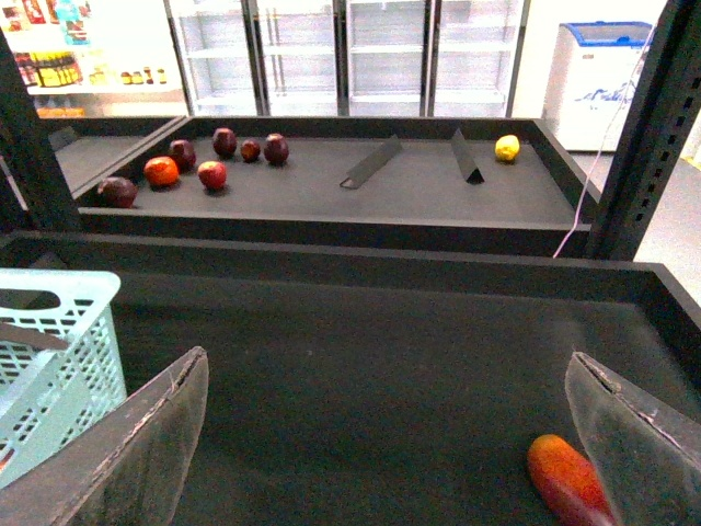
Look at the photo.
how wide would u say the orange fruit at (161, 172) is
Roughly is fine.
Looks like 8 cm.
